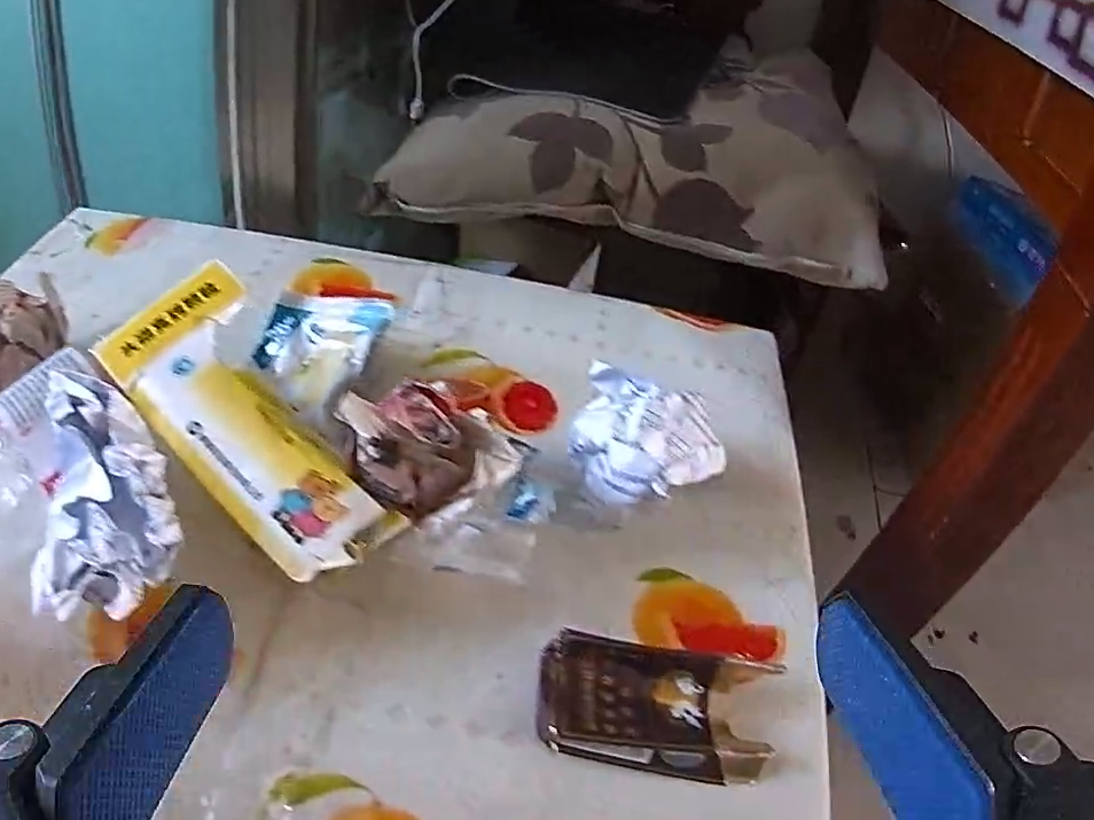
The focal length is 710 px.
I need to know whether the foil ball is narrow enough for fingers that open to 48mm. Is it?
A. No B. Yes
A. No

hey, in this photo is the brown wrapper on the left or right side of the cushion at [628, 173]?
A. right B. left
B. left

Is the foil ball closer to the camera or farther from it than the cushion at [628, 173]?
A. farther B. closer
B. closer

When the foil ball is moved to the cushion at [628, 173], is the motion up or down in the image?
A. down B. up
B. up

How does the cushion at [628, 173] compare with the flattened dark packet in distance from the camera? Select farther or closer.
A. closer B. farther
B. farther

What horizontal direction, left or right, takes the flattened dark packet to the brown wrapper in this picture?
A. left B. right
A. left

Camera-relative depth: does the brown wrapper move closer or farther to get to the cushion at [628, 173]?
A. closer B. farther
B. farther

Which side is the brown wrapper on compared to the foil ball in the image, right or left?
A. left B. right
A. left

